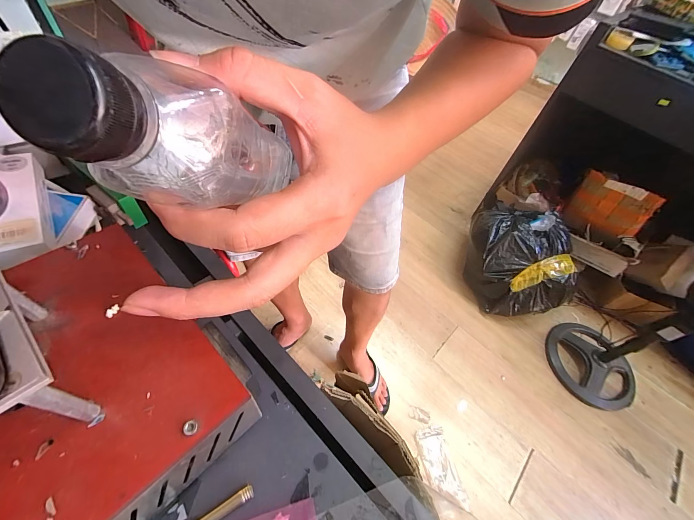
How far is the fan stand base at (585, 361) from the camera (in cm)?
112.0
